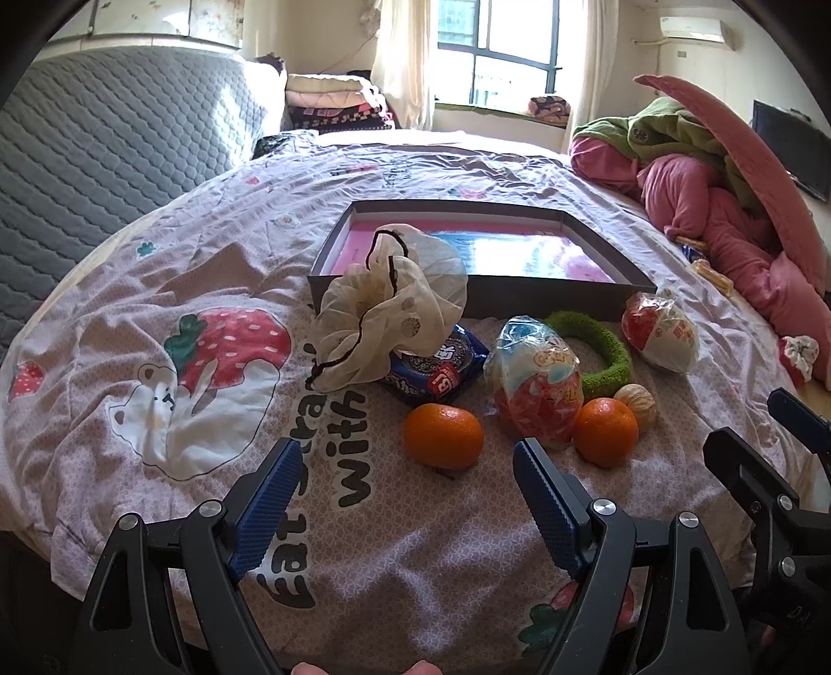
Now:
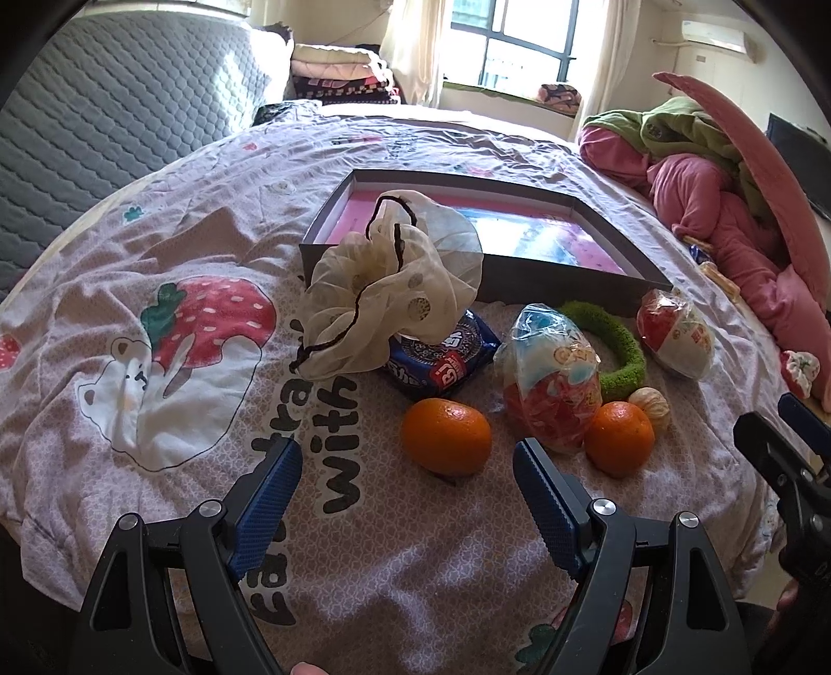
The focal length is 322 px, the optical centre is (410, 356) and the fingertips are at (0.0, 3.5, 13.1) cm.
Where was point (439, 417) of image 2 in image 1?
[434, 418]
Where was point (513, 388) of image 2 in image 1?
[501, 391]
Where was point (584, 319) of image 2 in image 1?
[570, 327]
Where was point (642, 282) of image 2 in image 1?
[629, 287]
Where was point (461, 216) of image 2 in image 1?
[450, 242]
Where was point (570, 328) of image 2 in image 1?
[548, 335]
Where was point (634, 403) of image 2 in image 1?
[619, 399]
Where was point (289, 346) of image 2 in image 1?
[303, 367]
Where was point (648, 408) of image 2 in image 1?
[632, 402]
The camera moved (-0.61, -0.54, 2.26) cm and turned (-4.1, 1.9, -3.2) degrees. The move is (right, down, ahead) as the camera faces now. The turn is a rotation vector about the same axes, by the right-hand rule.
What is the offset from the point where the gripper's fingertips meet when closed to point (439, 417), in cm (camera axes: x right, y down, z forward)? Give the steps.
Match in image 1: (434, 418)
Lens distortion: small
With the camera's turn undone = (434, 418) rotated by (4.1, -1.9, 3.2) degrees = (420, 395)
Shift in y = 395 - 417 = -22 px
Pixels from centre = 395 - 356 = 39 px
Depth = (focal length · move down - pixels from centre · move ahead) / shift = (322 · (-0.54) - 39 · 2.26) / (-22) = (-173.88 - 88.14) / (-22) = -262.02 / (-22) = 11.9 cm
Right of the camera = (x - centre x) · depth / focal length = (439 - 410) · 11.9 / 322 = 1.1 cm
Down from the camera = (y - centre y) · depth / focal length = (417 - 356) · 11.9 / 322 = 2.3 cm
Offset = (right, down, depth) - fingertips = (1.1, 2.3, 11.9) - (0.0, 3.5, 13.1) = (1.1, -1.2, -1.2) cm
Between the fingers? maybe
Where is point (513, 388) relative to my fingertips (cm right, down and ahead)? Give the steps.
Match in image 1: (501, 391)
Lens distortion: too large to triangulate
Estimated depth ≈ 13.8 cm
Right of the camera ≈ 4.6 cm
Down from the camera ≈ 1.4 cm
Offset = (right, down, depth) - fingertips = (4.6, 1.4, 13.8) - (0.0, 3.5, 13.1) = (4.6, -2.1, 0.7) cm
Between the fingers? no
